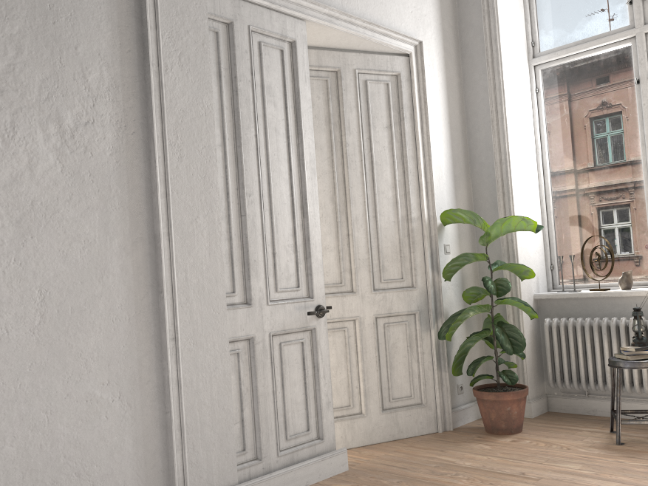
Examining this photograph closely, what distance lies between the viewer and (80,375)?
2880 millimetres

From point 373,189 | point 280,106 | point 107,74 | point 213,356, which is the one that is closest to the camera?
point 107,74

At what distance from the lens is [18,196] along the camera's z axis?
109 inches

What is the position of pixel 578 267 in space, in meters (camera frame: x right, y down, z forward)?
(2.06, 0.20, 5.29)

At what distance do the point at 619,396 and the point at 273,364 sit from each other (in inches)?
88.0

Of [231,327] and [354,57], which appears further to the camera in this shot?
[354,57]

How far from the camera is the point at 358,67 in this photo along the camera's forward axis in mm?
4757

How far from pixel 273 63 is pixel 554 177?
2.71 m

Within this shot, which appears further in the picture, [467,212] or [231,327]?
[467,212]

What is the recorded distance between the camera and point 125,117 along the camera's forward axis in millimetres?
3154

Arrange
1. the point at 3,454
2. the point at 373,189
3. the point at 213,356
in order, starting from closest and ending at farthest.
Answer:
the point at 3,454 < the point at 213,356 < the point at 373,189

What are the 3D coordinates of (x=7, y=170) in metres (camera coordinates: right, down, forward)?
(-1.32, -0.30, 2.73)

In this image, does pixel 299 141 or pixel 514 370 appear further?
pixel 514 370

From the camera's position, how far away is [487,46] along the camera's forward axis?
17.2 feet

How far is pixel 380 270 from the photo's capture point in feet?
15.5

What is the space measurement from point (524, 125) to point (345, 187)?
1.75 metres

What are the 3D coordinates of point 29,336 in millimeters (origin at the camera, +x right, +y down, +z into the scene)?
(-1231, 390, 2735)

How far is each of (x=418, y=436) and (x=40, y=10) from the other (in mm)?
3578

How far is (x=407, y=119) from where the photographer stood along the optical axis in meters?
4.88

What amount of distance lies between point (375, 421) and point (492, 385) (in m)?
0.97

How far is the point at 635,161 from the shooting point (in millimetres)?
4987

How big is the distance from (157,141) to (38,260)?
0.84 meters

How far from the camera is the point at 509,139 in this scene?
5.17m
